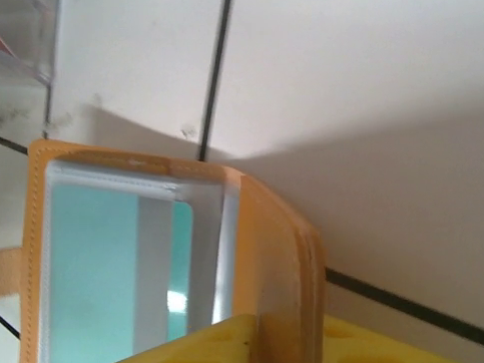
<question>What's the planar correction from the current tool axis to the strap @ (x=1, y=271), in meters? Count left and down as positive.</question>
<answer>(0.128, 0.044)</answer>
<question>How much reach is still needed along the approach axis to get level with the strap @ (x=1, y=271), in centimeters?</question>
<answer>7.8</answer>
